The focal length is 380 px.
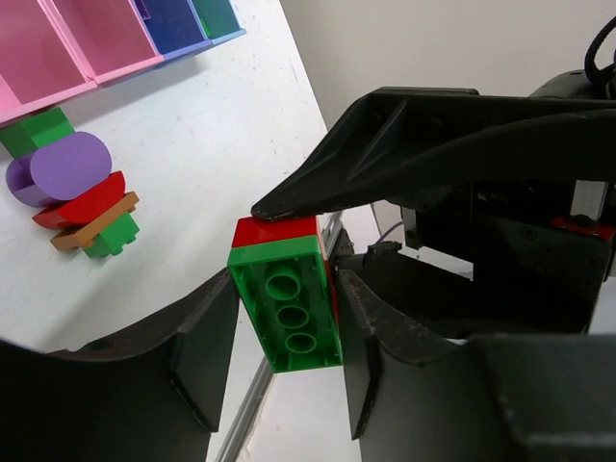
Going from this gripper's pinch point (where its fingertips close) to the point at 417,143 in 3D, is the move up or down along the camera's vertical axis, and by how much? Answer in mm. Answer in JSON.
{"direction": "up", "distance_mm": 53}

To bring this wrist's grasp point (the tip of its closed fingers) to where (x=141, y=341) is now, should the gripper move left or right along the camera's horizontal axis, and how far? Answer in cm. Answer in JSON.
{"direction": "left", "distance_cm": 2.7}

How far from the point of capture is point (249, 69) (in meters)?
0.550

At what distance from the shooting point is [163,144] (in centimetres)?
38.5

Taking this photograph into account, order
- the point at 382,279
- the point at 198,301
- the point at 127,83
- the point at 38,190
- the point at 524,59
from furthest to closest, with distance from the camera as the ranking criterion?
the point at 524,59 → the point at 127,83 → the point at 38,190 → the point at 382,279 → the point at 198,301

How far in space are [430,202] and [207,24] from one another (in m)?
0.359

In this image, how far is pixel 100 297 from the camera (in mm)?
304

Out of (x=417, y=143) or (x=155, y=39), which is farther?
(x=155, y=39)

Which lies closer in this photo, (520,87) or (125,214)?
(125,214)

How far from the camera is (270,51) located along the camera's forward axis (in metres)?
0.616

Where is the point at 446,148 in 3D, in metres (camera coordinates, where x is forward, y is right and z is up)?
(0.126, 0.049, 0.029)

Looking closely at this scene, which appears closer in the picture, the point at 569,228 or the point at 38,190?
the point at 569,228

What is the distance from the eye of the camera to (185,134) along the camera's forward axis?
416 mm

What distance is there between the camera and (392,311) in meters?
0.099

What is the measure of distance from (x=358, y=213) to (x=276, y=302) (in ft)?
2.473

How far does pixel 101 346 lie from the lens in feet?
0.239

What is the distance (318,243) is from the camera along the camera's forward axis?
13.1 cm

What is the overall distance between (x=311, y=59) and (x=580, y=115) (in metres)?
0.782

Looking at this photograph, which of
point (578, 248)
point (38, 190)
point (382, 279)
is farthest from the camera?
point (38, 190)

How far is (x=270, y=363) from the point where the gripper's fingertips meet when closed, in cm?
4.0

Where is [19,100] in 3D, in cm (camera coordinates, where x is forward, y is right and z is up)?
(26.5, -19.9, 9.5)

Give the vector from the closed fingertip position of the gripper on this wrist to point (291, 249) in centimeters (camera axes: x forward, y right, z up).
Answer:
(-2.1, 0.2, 1.2)

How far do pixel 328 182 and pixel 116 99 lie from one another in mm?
284

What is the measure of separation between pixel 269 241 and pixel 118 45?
0.264 m

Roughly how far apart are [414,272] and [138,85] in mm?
321

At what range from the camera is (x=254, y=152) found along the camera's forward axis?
53.5 cm

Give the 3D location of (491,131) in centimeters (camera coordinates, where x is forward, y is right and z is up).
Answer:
(12.1, 6.1, 3.3)
